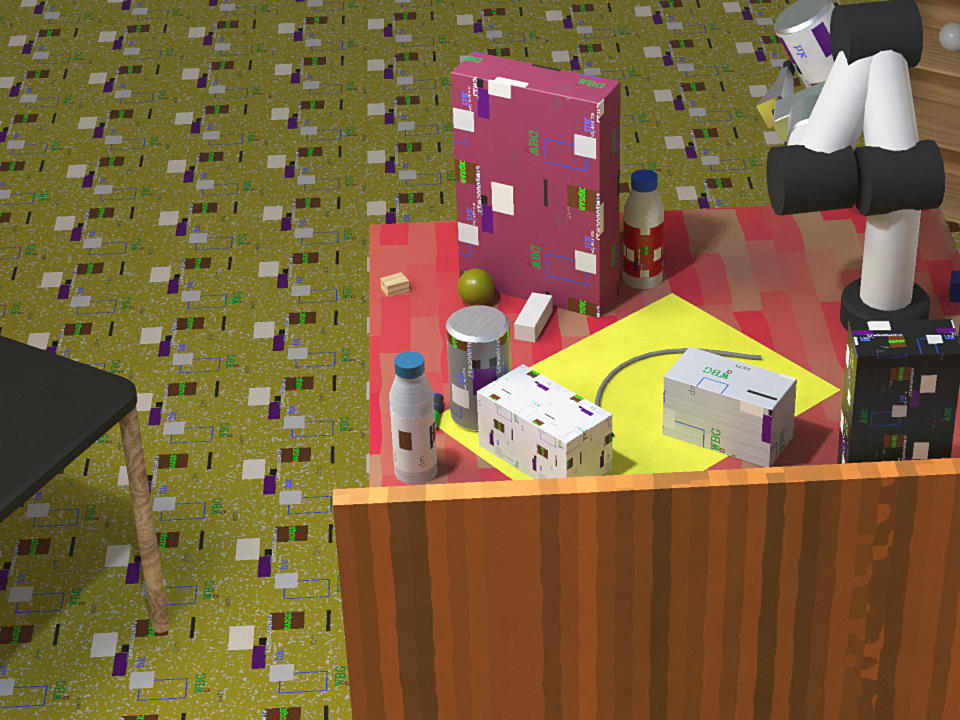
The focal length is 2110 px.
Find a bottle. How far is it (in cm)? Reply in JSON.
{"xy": [412, 420], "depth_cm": 211.5}
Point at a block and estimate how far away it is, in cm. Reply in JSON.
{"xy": [533, 317], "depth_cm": 236.6}
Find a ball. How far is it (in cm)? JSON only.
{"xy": [476, 287], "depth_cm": 240.0}
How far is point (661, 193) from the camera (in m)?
4.343
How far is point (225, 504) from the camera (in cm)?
355.4
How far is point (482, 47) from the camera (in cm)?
490.8
